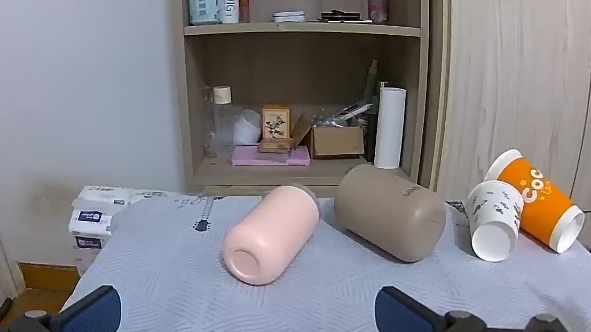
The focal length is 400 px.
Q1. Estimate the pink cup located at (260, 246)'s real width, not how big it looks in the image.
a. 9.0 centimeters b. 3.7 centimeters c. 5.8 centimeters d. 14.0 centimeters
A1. c.

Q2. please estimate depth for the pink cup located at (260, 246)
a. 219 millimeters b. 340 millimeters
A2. b.

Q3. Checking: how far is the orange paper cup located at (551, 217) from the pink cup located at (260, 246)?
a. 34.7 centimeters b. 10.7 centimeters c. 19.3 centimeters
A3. a.

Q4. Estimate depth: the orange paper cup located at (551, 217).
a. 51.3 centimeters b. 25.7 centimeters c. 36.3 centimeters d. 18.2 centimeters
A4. c.

